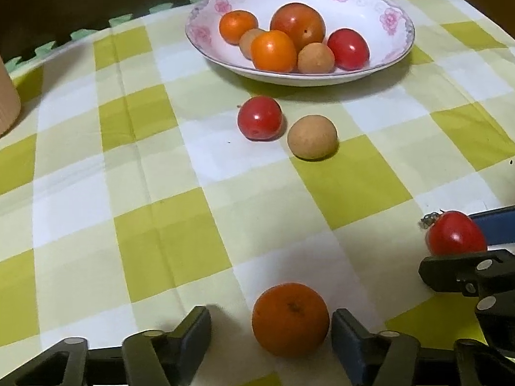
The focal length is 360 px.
Operator: Which one's nearer, the flowered white bowl or the tan round fruit?
Robot: The tan round fruit.
Operator: the depth at the small orange (centimetres)?
Robot: 13.9 cm.
Operator: How wide is the tan round fruit where the fingers would close on it (centimetres)?
Robot: 3.1 cm.
Operator: Ignore everything else; how wide is the red tomato (centimetres)?
Robot: 3.0 cm.
Operator: Estimate how far from the lens the red tomato is. (in centimetres)
Robot: 21.5 cm.
